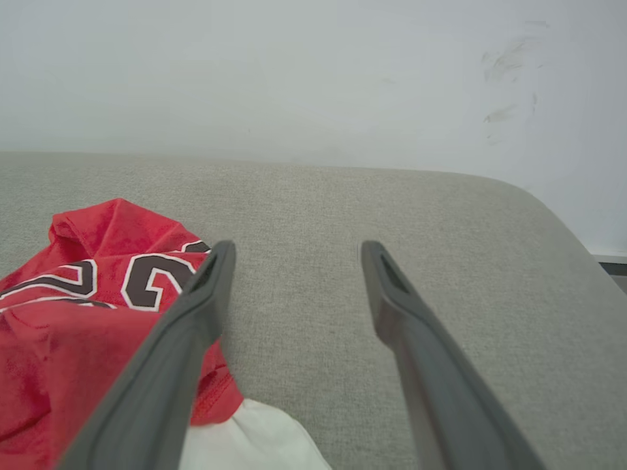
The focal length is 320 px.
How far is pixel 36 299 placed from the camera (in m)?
0.16

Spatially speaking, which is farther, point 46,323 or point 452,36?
point 452,36

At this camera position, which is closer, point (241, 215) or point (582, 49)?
point (241, 215)

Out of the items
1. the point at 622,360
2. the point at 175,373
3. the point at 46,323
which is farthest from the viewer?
the point at 622,360

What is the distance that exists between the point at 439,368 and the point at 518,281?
268 mm

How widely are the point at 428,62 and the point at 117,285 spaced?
548 millimetres

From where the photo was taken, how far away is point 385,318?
8.6cm

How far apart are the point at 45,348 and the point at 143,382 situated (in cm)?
10.8

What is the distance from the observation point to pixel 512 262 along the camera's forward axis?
30.7 centimetres

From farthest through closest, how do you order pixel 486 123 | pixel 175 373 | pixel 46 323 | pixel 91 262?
pixel 486 123 > pixel 91 262 > pixel 46 323 > pixel 175 373

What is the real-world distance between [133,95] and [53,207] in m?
0.33

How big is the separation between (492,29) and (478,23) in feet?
0.09

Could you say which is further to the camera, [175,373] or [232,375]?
[232,375]

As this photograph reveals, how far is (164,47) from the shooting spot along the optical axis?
50.1 cm

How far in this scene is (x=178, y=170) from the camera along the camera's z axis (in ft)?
1.29

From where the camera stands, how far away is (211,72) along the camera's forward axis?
0.53 m

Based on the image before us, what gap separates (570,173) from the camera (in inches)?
25.38

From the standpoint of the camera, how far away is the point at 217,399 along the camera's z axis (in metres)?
0.17

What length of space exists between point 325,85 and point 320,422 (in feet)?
1.67

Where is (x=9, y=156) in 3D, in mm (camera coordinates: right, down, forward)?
(-429, -110, 410)

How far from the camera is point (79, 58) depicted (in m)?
0.51

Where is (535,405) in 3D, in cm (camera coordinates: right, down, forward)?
(14.2, 10.9, 20.7)

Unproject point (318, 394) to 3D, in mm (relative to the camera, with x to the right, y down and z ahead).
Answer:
(3, 98, 197)
